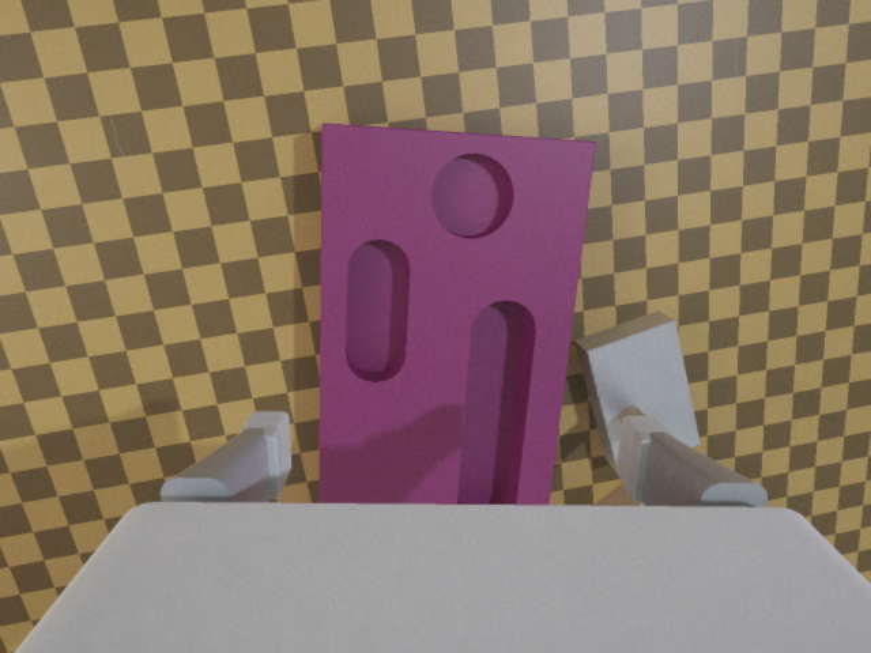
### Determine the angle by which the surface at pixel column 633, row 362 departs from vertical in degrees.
90

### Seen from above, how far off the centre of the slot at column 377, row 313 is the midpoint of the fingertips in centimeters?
2.6

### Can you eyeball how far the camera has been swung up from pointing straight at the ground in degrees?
19

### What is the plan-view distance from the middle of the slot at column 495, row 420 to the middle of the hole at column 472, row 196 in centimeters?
9.3

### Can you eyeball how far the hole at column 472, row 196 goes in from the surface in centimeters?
0.8

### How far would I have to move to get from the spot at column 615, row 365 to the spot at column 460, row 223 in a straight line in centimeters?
9.1

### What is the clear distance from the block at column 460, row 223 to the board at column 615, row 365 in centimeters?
1.0

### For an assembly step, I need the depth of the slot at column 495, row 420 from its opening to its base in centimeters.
1.6

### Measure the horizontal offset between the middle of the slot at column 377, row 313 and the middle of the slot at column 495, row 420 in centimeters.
6.8

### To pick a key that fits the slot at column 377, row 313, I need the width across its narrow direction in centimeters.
2.4

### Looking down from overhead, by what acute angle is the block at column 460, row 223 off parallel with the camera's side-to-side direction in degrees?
86

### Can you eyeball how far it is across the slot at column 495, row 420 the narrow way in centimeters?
2.7

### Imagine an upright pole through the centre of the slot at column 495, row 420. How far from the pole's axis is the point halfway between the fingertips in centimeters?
4.1

